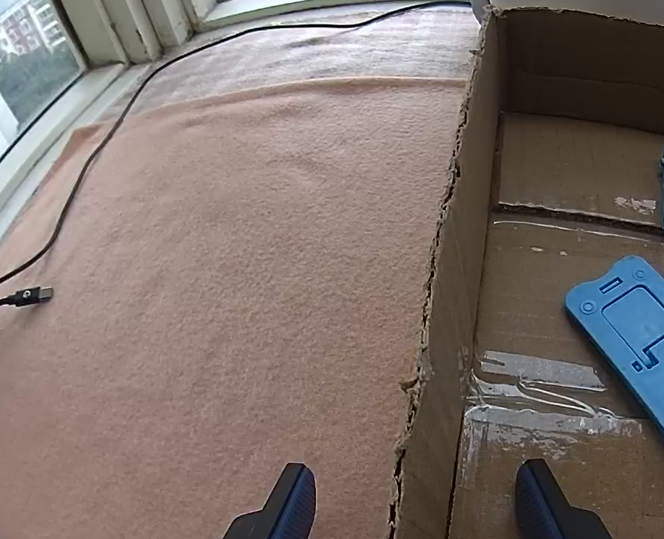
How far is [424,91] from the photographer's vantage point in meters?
0.265

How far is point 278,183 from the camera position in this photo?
9.48 inches

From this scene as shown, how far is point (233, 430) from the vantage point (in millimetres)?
160

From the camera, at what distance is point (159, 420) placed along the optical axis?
171 millimetres

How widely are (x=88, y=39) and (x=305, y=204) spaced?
1.607 feet

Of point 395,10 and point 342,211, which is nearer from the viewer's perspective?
point 342,211

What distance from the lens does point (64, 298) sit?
0.241 metres

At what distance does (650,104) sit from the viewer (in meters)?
0.193

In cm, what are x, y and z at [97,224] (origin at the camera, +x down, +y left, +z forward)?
(-3.5, 15.2, 27.5)

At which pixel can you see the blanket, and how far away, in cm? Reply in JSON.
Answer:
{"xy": [238, 305], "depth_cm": 19.5}

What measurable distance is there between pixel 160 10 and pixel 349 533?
0.545 metres

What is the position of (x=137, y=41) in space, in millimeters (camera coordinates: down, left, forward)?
(-267, 230, 460)

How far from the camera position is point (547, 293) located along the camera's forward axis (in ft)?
0.526

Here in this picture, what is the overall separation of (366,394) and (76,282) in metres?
0.189

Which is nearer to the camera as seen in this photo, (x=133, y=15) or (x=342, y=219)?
(x=342, y=219)

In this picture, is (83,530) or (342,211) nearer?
(83,530)

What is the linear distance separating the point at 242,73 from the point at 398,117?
0.543 ft

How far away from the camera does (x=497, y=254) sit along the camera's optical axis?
0.577 feet
